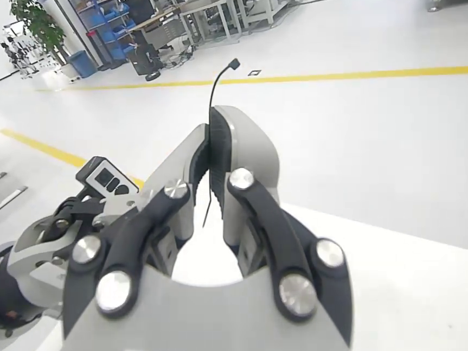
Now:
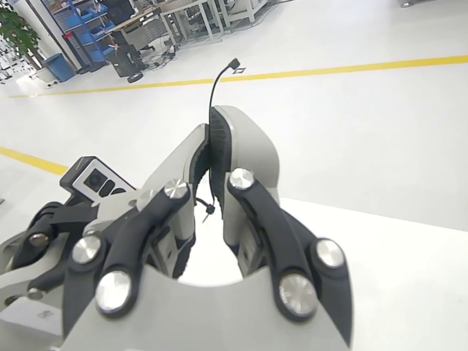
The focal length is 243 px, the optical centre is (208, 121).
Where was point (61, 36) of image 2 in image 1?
[84, 34]
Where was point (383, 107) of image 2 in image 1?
[401, 116]
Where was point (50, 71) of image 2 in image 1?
[73, 67]
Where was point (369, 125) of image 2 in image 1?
[384, 133]
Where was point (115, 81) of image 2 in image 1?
[134, 79]
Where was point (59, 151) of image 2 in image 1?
[78, 143]
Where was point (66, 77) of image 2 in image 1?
[88, 74]
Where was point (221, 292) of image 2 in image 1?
on the gripper
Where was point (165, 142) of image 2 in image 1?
[178, 140]
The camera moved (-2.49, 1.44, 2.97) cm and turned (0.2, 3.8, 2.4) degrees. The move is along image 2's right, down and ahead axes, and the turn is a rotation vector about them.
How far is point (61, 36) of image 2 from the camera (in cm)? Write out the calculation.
Same point in image 1: (84, 34)
Lens distortion: small
Without the rotation = (84, 34) rotated by (-0.2, -3.8, -2.4) degrees = (59, 37)
Shift in x = 59 - 61 = -2 px, too small to triangulate
Depth by eye ≈ 509.6 cm
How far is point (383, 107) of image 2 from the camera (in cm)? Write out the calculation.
Same point in image 1: (401, 116)
Lens distortion: small
Without the rotation = (401, 116) rotated by (-0.2, -3.8, -2.4) degrees = (376, 110)
Shift in x = 376 - 383 = -7 px, too small to triangulate
Depth by eye ≈ 146.7 cm
